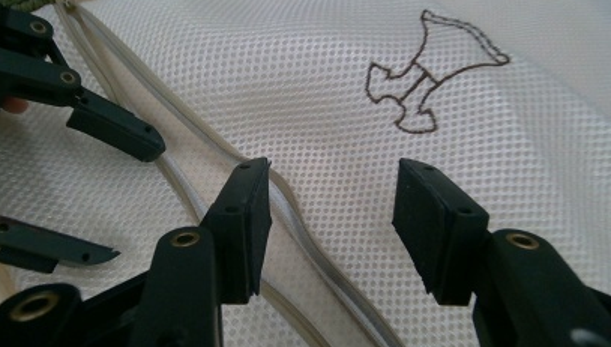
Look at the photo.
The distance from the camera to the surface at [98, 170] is 16.3 centimetres.
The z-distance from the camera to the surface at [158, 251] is 6.5 centimetres.
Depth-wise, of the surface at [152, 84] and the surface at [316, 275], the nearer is the surface at [316, 275].
